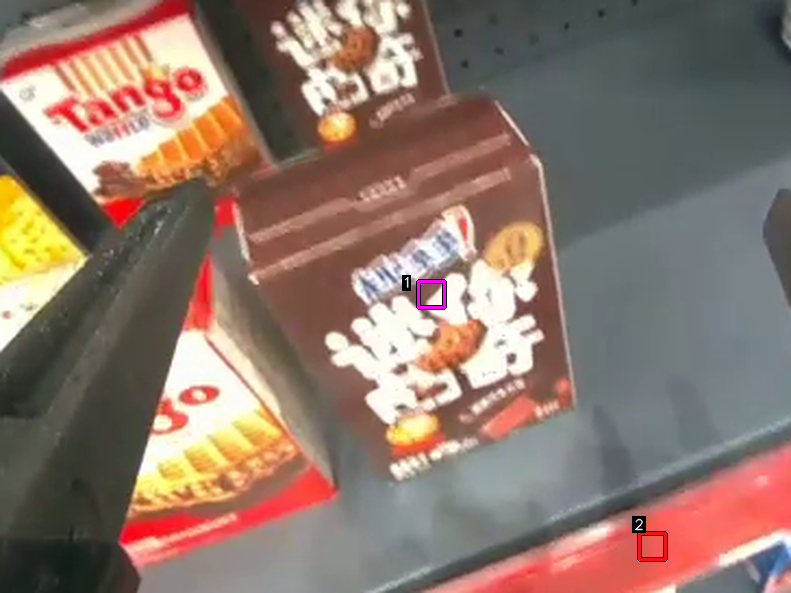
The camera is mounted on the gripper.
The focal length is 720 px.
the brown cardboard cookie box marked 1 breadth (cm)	9
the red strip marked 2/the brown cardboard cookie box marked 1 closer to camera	brown cardboard cookie box
